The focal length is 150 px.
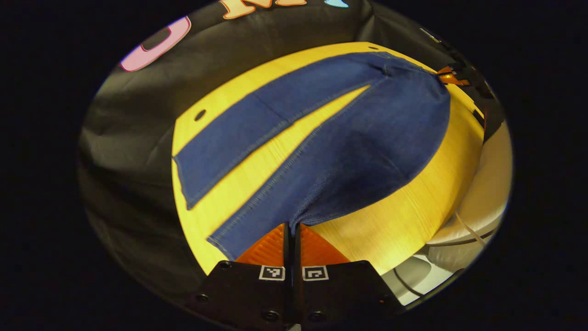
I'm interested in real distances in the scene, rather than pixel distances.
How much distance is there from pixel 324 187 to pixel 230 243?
191 mm

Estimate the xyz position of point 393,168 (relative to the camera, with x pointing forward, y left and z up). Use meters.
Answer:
(0.192, -0.157, -0.002)

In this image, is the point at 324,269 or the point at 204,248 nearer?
the point at 324,269

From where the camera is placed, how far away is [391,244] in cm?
15.1

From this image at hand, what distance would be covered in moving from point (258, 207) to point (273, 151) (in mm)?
116

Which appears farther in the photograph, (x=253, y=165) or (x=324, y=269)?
(x=253, y=165)

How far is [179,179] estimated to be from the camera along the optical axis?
299 mm

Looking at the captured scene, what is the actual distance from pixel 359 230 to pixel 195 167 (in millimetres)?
368

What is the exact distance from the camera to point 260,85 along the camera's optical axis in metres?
0.37

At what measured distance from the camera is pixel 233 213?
0.23 meters

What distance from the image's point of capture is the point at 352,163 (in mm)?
214

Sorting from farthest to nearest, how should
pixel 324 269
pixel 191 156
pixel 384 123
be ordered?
pixel 191 156, pixel 384 123, pixel 324 269

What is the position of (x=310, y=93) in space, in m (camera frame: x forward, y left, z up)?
(0.309, -0.039, 0.200)

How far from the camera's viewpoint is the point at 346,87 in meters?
0.30

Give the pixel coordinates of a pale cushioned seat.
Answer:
(487, 202)

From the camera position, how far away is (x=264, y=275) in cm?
5.6

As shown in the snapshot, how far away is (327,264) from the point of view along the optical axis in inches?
2.78

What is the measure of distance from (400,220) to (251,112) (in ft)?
1.28

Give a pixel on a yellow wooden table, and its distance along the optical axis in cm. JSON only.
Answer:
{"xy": [413, 216], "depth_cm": 15.7}
